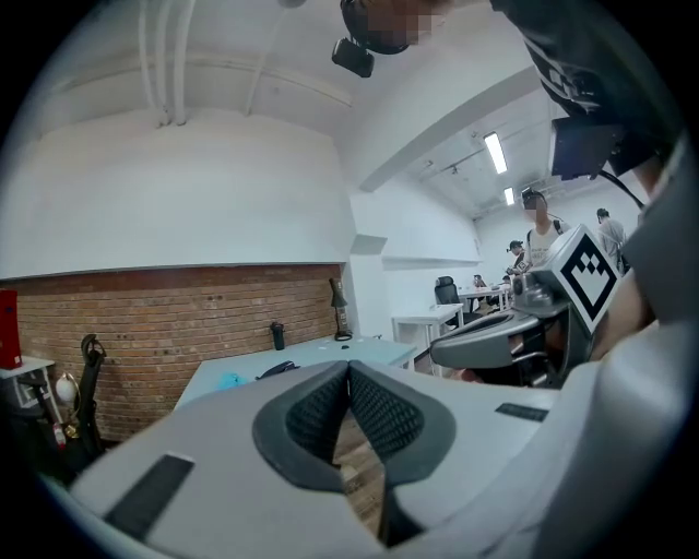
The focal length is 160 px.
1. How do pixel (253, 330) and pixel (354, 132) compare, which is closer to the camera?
pixel (253, 330)
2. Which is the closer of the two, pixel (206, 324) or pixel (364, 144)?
pixel (206, 324)
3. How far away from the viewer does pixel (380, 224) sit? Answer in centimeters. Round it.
153 centimetres
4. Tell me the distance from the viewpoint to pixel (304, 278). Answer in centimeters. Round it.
138 centimetres
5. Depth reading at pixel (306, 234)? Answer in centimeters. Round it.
131 centimetres
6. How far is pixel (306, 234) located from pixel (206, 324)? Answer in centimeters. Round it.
101 centimetres
